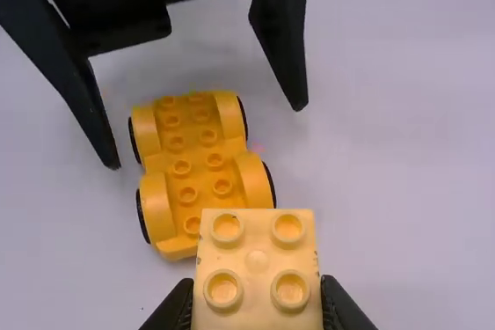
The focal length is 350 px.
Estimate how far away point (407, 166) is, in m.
0.196
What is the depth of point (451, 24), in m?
0.287
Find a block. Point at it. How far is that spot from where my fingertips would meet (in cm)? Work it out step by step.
Where the fingertips would meet: at (255, 296), depth ≈ 9.5 cm
Block: at (257, 315), depth ≈ 8.1 cm
Forward = object depth - fingertip depth = 8.1 - 9.5 = -1.4 cm
Right of the fingertips ≈ 0.0 cm
Down from the fingertips ≈ -0.1 cm
Distance = √(forward² + right² + down²) = √((-1.4)² + 0.0² + (-0.1)²) = 1.4 cm
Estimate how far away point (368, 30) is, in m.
0.280
